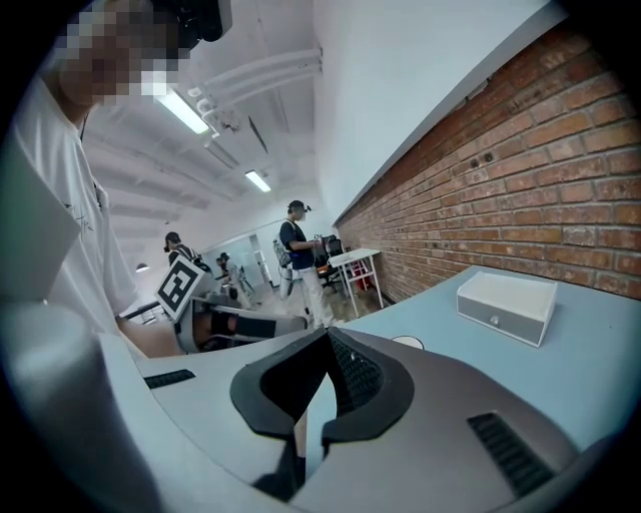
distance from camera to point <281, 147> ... 263.1cm
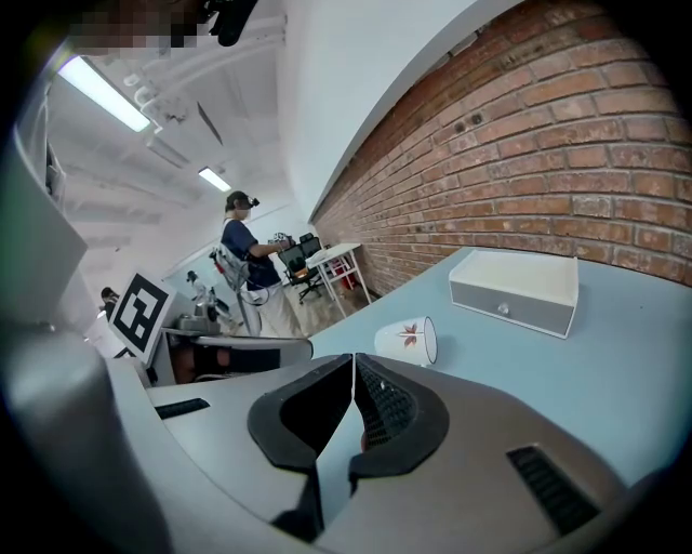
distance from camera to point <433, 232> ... 73.1cm
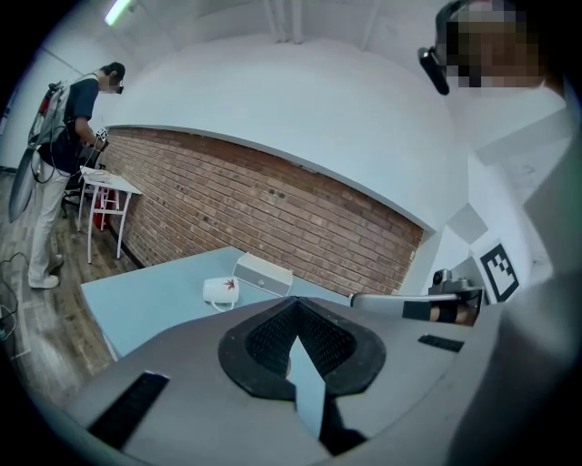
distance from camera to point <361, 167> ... 68.6cm
